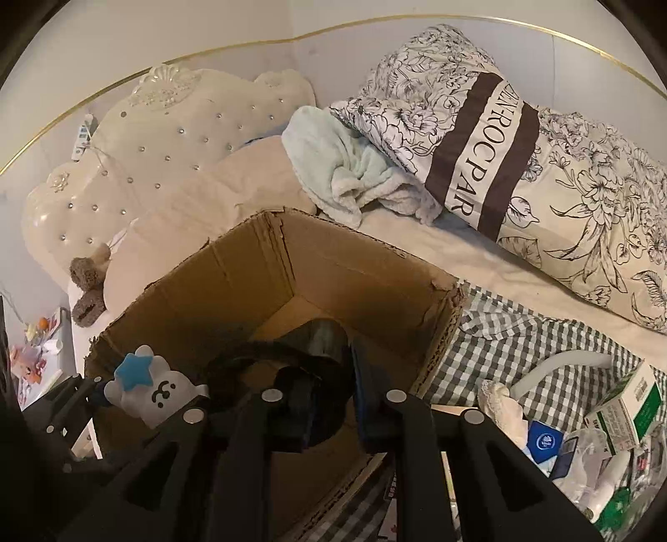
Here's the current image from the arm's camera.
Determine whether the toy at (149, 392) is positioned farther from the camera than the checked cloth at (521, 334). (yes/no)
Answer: No.
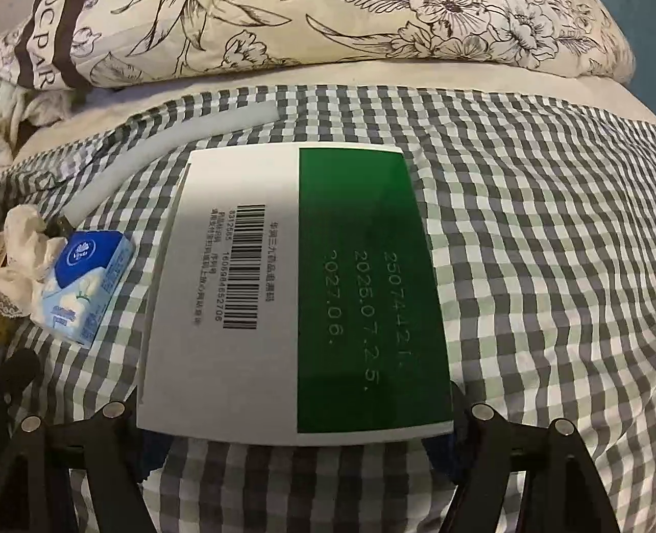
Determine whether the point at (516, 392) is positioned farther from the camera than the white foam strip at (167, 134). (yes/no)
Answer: No.
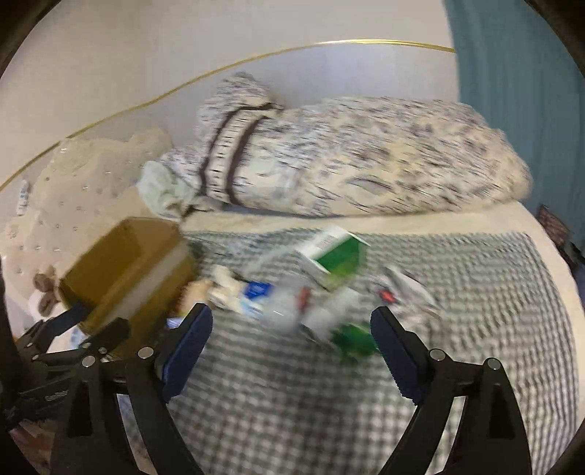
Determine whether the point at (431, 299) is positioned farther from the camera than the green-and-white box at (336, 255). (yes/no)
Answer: No.
